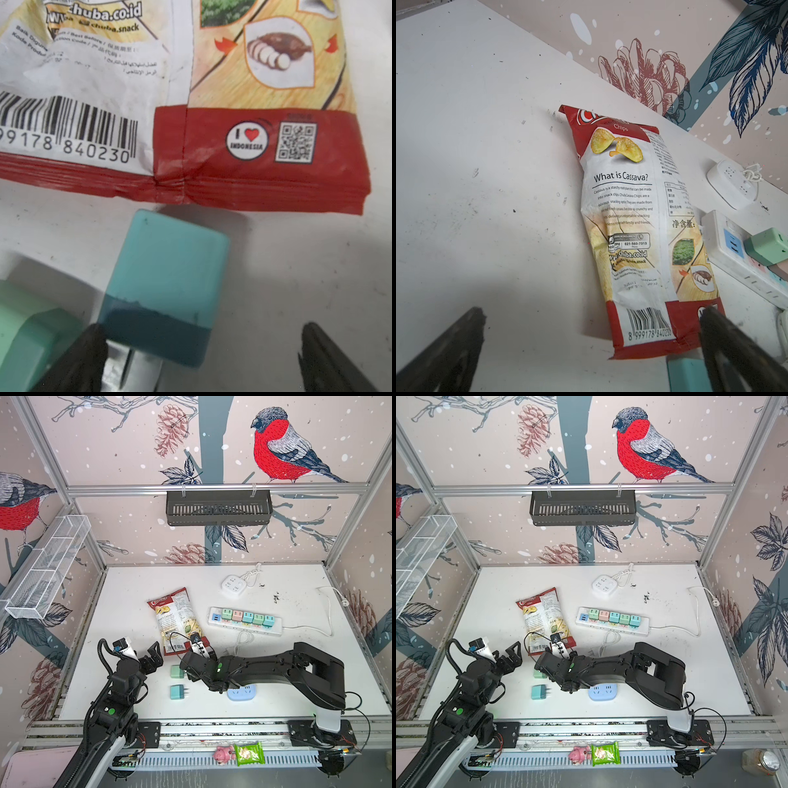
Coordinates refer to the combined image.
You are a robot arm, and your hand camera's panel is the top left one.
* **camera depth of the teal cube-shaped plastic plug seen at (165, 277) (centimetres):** 10.2
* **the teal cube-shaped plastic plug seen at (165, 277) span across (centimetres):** 4.0
